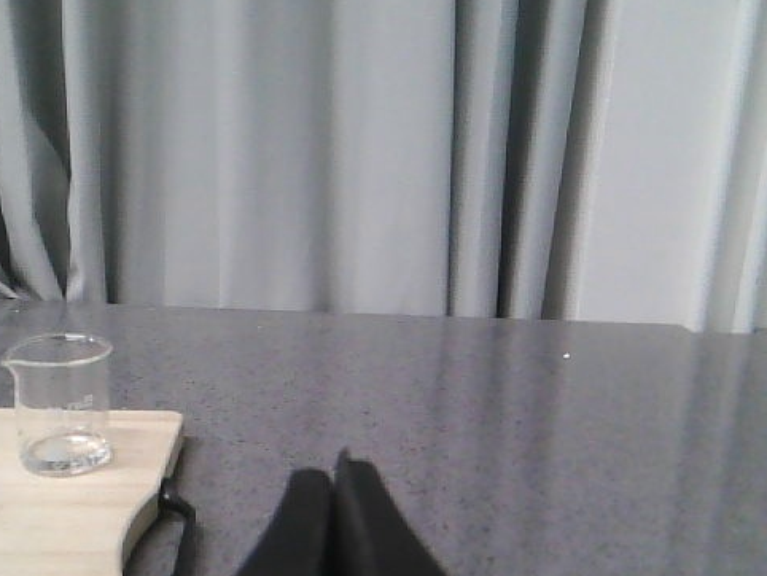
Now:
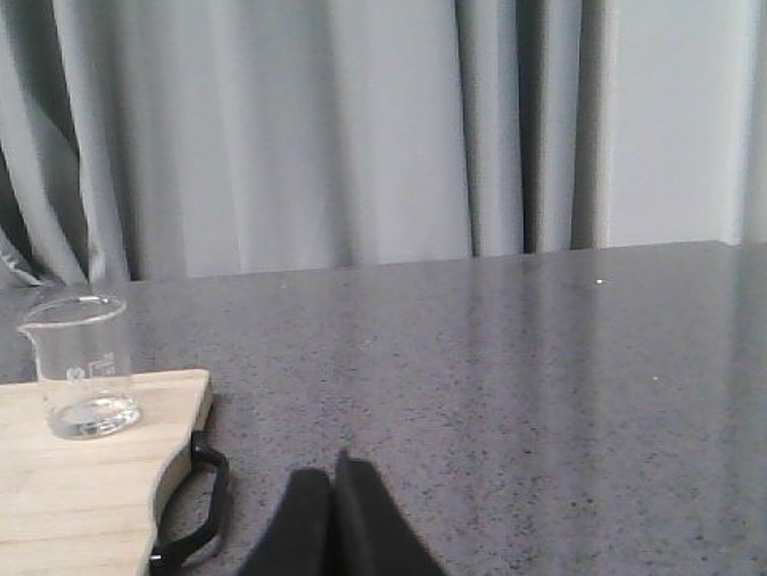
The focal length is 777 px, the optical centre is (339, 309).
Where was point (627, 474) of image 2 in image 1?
[580, 563]
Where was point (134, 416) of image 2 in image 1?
[106, 456]
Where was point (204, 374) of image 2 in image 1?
[177, 417]
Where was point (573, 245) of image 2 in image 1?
[544, 315]
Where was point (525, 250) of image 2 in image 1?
[498, 315]
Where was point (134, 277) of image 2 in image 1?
[111, 300]
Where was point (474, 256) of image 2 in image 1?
[448, 316]
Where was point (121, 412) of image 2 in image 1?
[94, 452]
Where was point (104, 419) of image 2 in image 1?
[76, 457]
